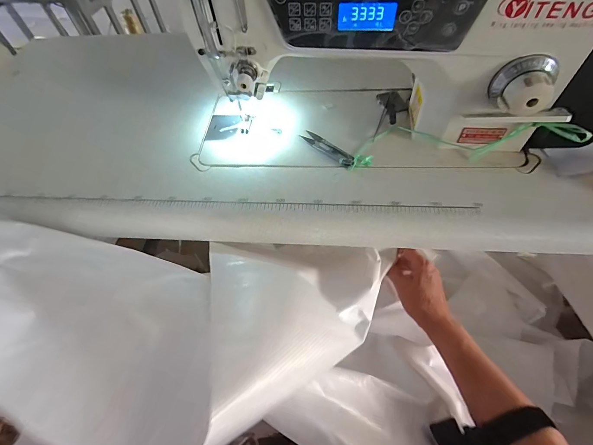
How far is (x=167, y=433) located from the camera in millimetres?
210

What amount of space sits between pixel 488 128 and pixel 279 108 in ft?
0.994

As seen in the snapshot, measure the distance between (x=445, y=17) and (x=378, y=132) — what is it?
0.177 metres

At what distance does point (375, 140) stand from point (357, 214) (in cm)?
13.1

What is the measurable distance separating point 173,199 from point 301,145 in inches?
7.81

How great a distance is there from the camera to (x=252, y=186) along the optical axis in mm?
429

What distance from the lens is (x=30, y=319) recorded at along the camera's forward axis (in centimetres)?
24.9

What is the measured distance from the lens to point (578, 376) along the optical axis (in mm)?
535

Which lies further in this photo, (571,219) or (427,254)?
(427,254)

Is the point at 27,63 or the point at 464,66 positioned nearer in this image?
the point at 464,66

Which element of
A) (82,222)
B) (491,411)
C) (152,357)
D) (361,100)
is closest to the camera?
(152,357)

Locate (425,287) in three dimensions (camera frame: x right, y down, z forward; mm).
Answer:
(169, 85, 410)

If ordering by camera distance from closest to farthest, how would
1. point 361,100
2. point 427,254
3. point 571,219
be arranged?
point 571,219 → point 361,100 → point 427,254

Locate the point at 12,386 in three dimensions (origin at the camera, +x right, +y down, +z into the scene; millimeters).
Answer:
(-168, 97, 186)

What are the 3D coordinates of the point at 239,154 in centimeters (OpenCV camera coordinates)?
(-8.6, -10.2, 46.9)

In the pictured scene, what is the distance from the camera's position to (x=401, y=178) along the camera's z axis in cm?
42.3

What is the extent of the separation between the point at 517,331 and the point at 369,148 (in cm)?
45.0

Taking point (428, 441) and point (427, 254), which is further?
point (427, 254)

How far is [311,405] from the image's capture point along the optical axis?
28.8 centimetres

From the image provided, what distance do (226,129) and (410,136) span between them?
285 millimetres

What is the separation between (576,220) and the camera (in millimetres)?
365

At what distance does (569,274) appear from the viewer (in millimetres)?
554

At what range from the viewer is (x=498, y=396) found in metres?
0.322
